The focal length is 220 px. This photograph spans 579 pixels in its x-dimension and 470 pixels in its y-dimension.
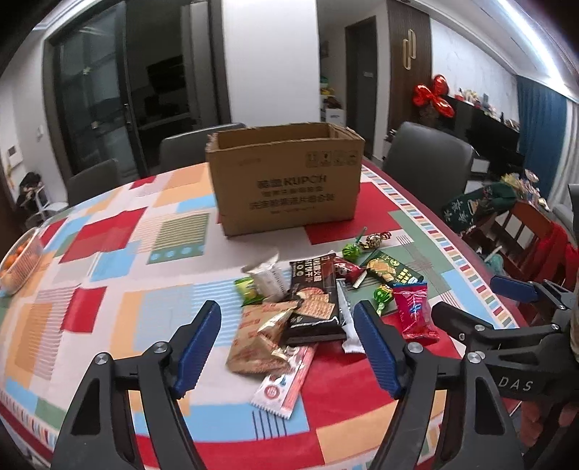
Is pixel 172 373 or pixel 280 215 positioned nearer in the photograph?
pixel 172 373

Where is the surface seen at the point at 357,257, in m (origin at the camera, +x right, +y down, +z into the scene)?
(0.104, 0.016, 0.316)

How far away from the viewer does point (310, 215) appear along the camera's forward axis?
1.210ft

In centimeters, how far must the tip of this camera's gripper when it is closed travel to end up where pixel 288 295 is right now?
12.6

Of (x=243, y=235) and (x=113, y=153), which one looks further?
(x=113, y=153)

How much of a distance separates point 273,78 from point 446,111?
2.052 m

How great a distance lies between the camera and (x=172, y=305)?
265mm

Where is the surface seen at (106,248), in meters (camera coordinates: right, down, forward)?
(-0.395, 0.005, 0.368)

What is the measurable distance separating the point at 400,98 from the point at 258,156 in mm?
2673

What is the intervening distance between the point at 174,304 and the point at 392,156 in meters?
0.932

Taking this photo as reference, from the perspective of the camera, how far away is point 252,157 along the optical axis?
285 mm

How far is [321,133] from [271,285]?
330 millimetres

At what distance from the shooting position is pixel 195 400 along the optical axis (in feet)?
0.562

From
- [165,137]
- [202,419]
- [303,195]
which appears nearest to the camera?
[202,419]

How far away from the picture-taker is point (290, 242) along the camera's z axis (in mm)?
353

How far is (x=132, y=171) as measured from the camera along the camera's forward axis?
4.580ft

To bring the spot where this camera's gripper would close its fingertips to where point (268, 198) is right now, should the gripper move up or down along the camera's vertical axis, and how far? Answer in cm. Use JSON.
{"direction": "up", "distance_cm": 10.7}

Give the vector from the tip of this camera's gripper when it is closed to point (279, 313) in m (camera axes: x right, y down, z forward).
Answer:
(-0.007, 0.032, 0.083)

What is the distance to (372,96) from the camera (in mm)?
2390

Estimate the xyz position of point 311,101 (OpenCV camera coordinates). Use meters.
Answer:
(0.164, -0.987, 1.283)

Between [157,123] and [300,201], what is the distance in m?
3.473

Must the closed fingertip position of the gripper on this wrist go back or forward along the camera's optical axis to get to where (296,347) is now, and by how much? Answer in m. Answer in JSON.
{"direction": "forward", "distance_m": 0.079}

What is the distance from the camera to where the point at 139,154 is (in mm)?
1313

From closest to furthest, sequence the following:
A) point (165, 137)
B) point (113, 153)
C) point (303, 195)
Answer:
1. point (303, 195)
2. point (113, 153)
3. point (165, 137)

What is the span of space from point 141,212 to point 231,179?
340mm

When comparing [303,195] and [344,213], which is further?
[344,213]

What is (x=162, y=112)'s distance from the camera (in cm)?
263.6
